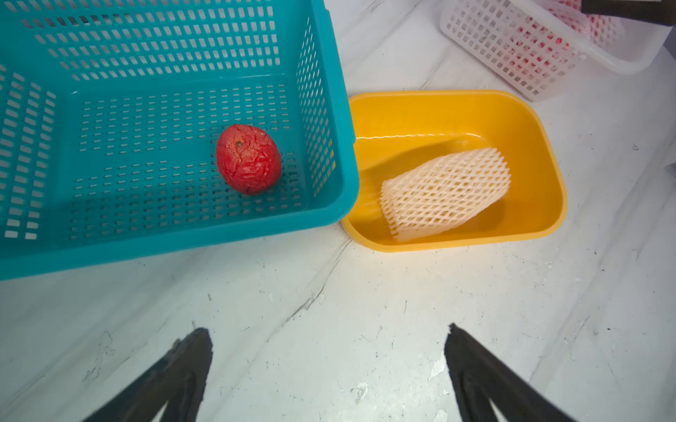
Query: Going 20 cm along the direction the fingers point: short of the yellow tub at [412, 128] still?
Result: Yes.
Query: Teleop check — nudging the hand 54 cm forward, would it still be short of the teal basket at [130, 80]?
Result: No.
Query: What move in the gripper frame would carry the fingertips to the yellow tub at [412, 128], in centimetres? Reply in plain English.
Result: In the end effector's own frame, reaching the yellow tub at [412, 128] takes a move of 10.5 cm to the right, 3.5 cm up and 26.1 cm forward.
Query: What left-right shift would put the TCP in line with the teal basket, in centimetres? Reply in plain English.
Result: The left-right offset of the teal basket with respect to the end effector is 25.5 cm to the left.
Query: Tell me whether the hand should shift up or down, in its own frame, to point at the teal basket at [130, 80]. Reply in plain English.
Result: In the gripper's own frame, pointing straight at the teal basket at [130, 80] requires the gripper to move up.
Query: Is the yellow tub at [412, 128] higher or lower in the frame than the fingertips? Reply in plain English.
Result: In the frame, the yellow tub at [412, 128] appears higher than the fingertips.
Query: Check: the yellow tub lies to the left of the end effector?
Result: No.
